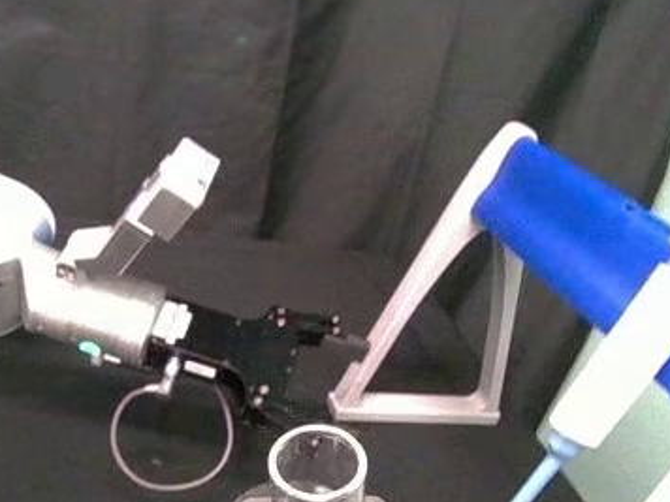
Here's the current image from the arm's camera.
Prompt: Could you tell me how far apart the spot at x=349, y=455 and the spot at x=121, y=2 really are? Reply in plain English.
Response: It comes to 75.3 cm.

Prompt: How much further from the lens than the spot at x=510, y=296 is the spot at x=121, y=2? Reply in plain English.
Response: by 15.5 cm

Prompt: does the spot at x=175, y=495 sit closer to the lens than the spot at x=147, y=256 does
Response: yes

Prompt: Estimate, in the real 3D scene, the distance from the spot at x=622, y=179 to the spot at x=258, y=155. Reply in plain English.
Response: Looks like 47.4 cm.

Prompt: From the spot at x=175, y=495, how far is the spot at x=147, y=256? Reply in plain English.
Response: 37.8 cm or so.

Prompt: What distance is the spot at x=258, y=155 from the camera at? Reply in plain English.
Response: I'd say 91.4 cm.

